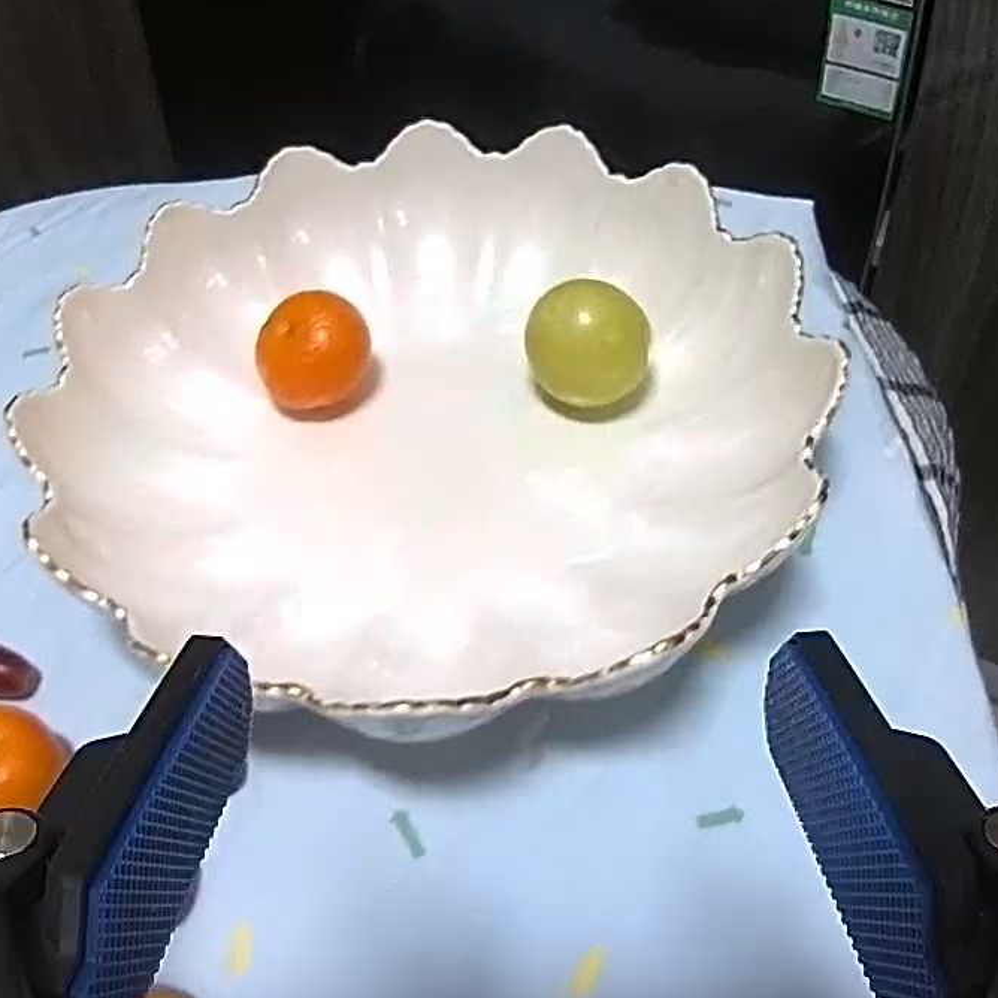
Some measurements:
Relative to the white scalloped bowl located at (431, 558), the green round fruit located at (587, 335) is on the right in the image.
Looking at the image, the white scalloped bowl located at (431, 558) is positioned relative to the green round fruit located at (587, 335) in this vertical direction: down.
